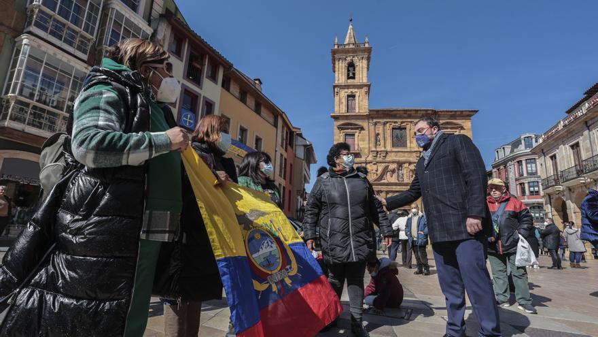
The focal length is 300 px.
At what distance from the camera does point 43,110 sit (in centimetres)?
1096

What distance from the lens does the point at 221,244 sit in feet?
5.00

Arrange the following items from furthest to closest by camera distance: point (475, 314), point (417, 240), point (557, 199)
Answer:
point (557, 199) → point (417, 240) → point (475, 314)

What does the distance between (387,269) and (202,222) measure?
302 cm

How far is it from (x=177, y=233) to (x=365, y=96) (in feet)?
143

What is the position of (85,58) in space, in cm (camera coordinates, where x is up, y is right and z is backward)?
(458, -894, -1244)

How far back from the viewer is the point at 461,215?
2582mm

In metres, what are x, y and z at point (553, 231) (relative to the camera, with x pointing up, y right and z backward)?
(-2.51, 10.21, -11.92)

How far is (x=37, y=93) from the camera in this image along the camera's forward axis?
10820 mm

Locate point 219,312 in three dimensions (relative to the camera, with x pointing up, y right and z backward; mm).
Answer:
(-1677, -926, -3477)

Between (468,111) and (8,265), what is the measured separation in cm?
4926

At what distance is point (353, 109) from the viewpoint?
43281 millimetres

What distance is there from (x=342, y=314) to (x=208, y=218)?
268 centimetres

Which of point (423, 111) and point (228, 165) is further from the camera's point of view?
point (423, 111)

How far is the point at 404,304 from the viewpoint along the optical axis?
420cm

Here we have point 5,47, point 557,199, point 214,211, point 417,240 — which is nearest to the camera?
point 214,211

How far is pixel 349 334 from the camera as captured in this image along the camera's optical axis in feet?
9.43

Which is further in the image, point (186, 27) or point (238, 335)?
point (186, 27)

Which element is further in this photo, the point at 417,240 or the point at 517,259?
the point at 417,240

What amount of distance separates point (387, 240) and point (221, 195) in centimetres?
272

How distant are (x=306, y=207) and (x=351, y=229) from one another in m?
0.65

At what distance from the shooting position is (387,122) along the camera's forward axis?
42656 millimetres

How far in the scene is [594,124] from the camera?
2200cm
